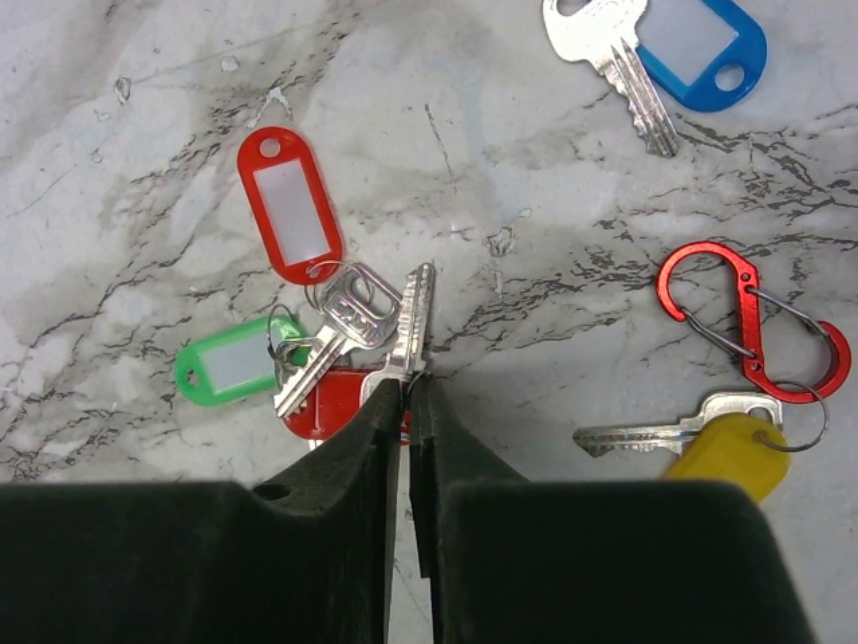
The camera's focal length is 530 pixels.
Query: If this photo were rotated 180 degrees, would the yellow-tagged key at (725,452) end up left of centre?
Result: Yes.
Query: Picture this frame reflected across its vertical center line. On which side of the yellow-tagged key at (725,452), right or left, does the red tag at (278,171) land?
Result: Right.
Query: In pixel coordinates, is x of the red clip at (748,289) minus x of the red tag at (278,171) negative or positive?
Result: Positive.
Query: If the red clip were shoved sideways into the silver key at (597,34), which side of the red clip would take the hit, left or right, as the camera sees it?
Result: Left.
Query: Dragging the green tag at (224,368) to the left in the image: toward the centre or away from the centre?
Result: Away from the centre.
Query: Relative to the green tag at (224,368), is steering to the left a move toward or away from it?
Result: Toward.
